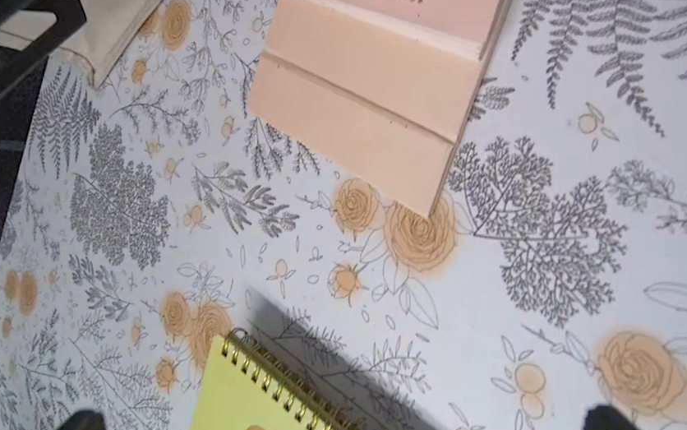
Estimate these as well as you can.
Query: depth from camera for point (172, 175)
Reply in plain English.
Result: In camera coordinates, point (172, 175) has a depth of 407 millimeters.
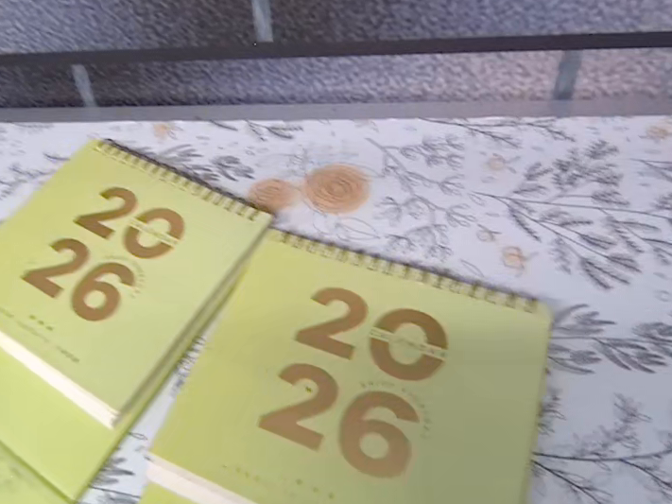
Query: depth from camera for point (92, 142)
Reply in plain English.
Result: In camera coordinates, point (92, 142) has a depth of 409 millimeters.
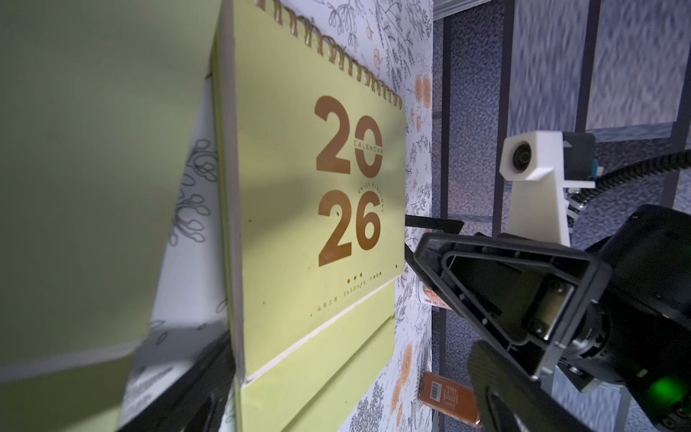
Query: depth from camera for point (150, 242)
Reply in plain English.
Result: In camera coordinates, point (150, 242) has a depth of 64 millimeters.
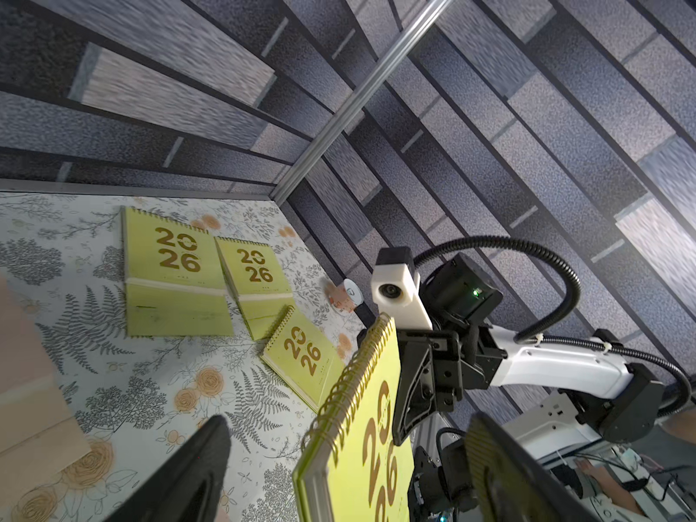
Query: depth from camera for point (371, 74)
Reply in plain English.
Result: In camera coordinates, point (371, 74) has a depth of 804 millimeters.
